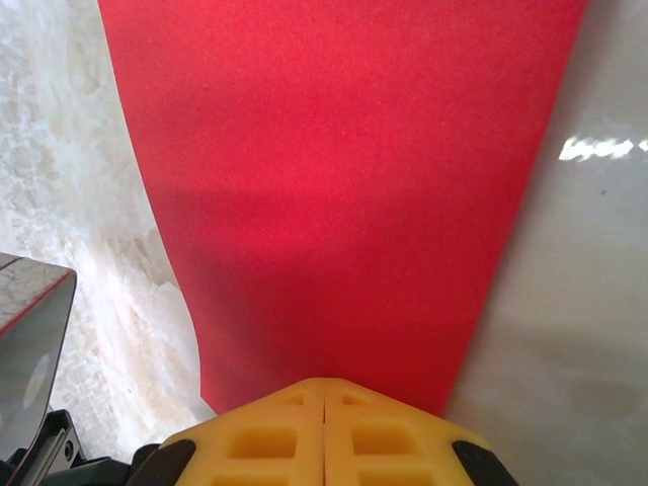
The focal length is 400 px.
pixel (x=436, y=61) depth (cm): 7
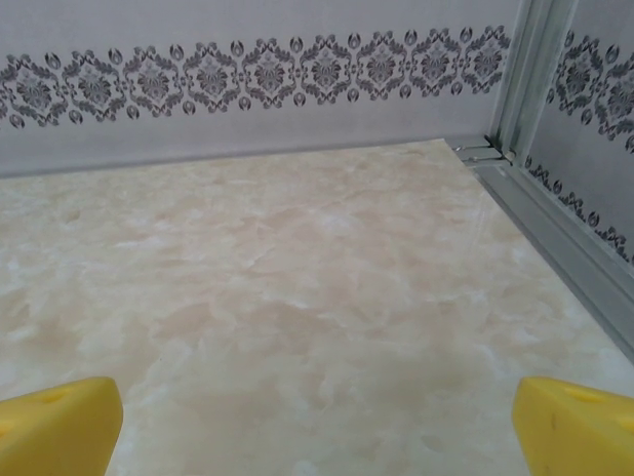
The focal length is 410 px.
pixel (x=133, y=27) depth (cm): 42
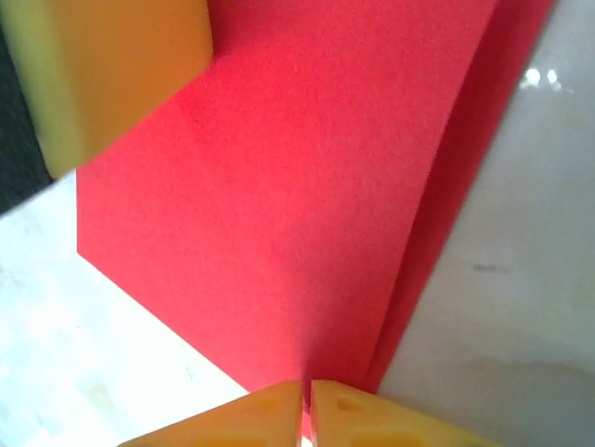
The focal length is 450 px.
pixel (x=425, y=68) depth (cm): 6
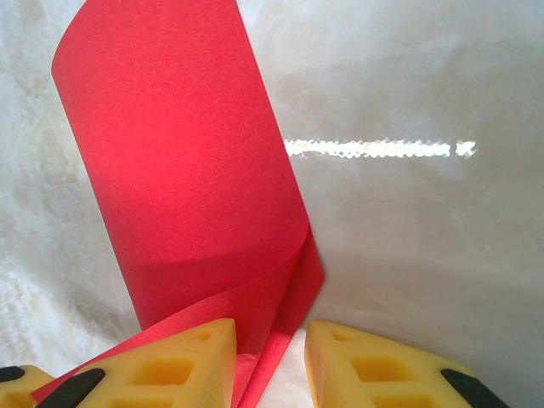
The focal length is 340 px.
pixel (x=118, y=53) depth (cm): 11
